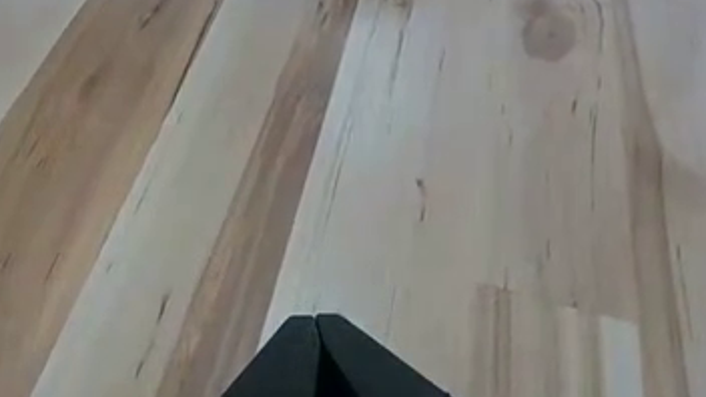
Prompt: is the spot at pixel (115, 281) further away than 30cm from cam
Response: no

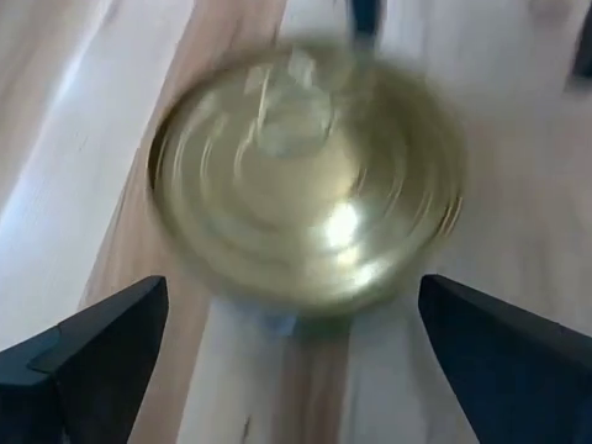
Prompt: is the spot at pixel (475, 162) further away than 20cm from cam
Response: no

